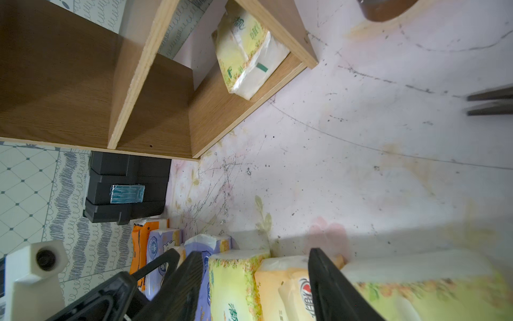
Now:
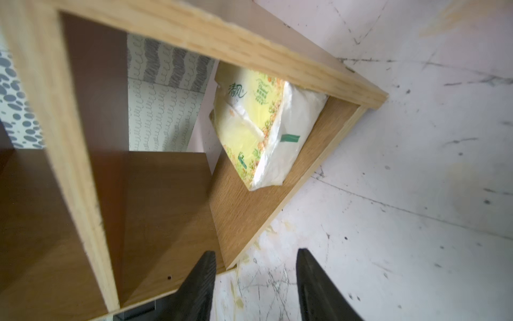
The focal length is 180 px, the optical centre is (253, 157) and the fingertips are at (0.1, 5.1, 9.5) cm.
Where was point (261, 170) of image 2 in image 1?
[240, 80]
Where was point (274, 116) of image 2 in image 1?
[257, 49]
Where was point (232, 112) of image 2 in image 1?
[232, 38]
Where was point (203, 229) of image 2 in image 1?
[180, 126]
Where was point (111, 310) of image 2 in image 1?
[109, 148]
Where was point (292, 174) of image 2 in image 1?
[256, 94]
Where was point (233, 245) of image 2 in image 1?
[203, 140]
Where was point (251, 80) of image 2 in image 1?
[250, 20]
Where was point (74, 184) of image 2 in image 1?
[155, 34]
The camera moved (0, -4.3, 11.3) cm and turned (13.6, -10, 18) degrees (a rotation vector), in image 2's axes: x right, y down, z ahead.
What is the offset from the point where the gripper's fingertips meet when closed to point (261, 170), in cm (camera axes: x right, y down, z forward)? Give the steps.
Match in image 1: (240, 80)
Lens distortion: small, but non-square pixels can throw off triangulation
Depth ≈ 14.9 cm
Right of the camera = (x − centre x) × depth ÷ focal length = (261 − 253) × 14.9 ÷ 180 = 0.7 cm
Down from the camera = (y − centre y) × depth ÷ focal length = (170 − 157) × 14.9 ÷ 180 = 1.1 cm
Offset = (right, down, depth) − fingertips = (0.7, 1.1, 14.9) − (0.1, 5.1, 9.5) = (0.6, -4.0, 5.4) cm
If I closed now, would that point be between the fingertips? no
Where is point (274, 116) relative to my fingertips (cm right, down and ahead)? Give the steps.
Match in image 1: (257, 49)
Lens distortion: small, but non-square pixels can throw off triangulation
Depth ≈ 12.7 cm
Right of the camera ≈ 1.5 cm
Down from the camera ≈ -2.7 cm
Offset = (right, down, depth) − fingertips = (1.5, -2.7, 12.7) − (0.1, 5.1, 9.5) = (1.4, -7.8, 3.2) cm
If I closed now, would that point be between the fingertips? no
